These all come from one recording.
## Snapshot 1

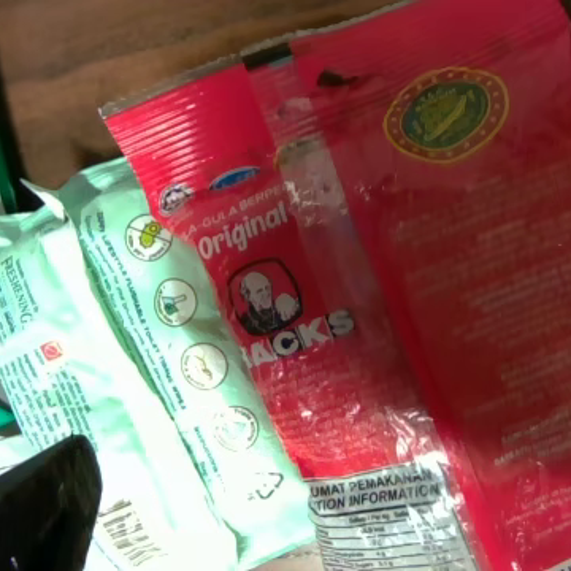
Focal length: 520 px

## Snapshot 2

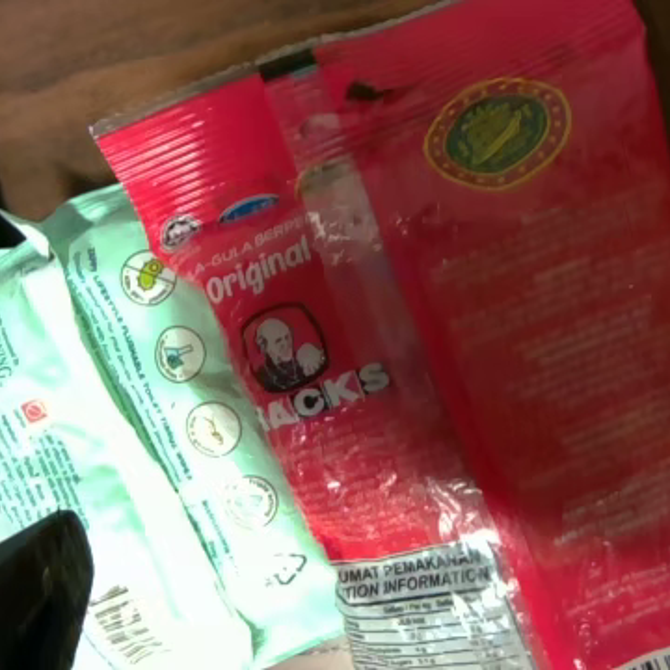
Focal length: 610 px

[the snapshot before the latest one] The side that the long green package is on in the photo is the left.
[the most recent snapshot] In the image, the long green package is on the left.
